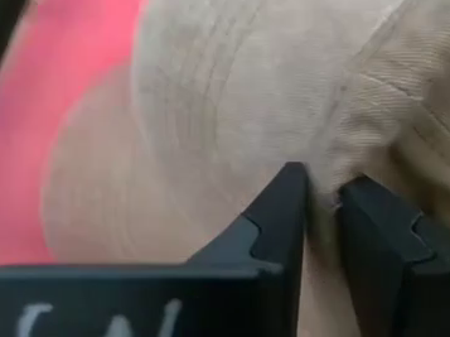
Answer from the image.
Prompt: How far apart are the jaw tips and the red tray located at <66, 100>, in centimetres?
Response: 15.9cm.

